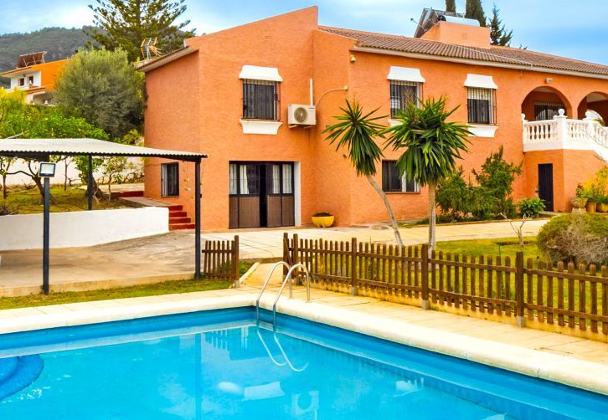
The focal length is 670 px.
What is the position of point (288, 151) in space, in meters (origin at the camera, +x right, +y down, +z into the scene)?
(-0.53, -1.97, 22.31)

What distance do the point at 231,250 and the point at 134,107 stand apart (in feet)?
64.8

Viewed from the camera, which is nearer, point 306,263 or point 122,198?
point 306,263

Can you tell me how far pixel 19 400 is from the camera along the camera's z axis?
700cm

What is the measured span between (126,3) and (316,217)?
88.1 ft

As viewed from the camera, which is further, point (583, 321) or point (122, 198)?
point (122, 198)

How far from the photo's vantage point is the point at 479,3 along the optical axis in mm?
47492

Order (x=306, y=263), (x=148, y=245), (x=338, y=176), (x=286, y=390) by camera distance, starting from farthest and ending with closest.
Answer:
(x=338, y=176) > (x=148, y=245) > (x=306, y=263) > (x=286, y=390)

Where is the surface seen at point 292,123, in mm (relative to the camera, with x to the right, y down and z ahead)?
(-379, -2865, 21794)

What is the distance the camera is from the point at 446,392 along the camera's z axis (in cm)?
728

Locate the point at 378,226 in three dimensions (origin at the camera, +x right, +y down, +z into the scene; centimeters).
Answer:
(232, 49, 2092)

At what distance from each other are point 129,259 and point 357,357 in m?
8.44

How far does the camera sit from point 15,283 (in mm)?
11834

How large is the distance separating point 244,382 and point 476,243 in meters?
9.67

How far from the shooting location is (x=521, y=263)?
8.62 meters

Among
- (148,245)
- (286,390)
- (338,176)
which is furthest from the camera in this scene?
(338,176)

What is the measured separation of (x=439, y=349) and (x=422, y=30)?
2673 cm

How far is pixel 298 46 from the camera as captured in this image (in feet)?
73.5

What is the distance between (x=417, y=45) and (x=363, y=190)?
6352 mm

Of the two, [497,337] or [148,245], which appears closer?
[497,337]

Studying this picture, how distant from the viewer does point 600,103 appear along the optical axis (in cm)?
3072

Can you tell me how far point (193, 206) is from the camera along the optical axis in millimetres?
21330

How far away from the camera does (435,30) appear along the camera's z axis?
2898 cm
